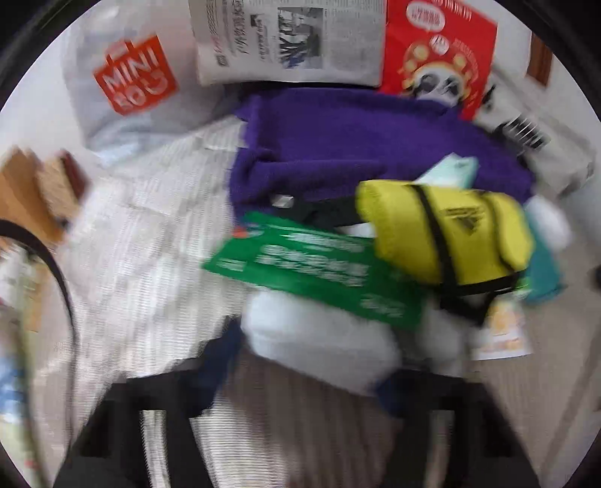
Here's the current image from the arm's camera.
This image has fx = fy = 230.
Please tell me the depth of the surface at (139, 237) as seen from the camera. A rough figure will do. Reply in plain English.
16cm, roughly.

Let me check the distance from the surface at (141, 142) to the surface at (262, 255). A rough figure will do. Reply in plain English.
approx 27cm

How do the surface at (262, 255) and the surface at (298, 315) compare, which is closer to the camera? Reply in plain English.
The surface at (298, 315).

